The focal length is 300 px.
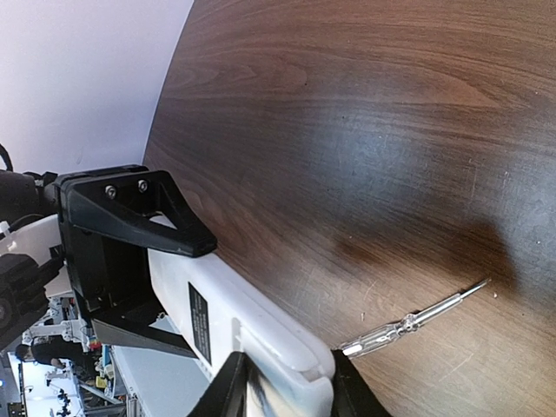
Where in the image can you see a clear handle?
[416, 324]

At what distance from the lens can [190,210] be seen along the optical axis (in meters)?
0.145

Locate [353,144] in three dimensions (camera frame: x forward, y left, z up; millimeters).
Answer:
(230, -57, 50)

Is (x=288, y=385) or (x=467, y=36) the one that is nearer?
(x=288, y=385)

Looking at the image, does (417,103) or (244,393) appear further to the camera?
(417,103)

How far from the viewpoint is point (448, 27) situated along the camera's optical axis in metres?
0.171

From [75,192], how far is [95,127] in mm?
552

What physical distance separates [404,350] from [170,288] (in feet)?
0.535

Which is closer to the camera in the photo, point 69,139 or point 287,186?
point 287,186

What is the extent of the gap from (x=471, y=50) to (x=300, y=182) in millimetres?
184

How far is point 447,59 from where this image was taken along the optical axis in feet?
0.570

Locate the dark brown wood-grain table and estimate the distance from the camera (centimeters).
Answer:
(366, 129), 22.2 centimeters

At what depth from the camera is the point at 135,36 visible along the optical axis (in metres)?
0.523

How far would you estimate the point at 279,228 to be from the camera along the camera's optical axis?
282 mm

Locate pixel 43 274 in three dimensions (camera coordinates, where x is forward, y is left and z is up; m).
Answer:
(0.118, 0.127, -0.036)

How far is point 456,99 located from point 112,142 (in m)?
0.653

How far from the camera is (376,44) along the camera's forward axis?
0.217m

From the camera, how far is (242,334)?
8.5 cm

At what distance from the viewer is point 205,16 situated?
471 mm
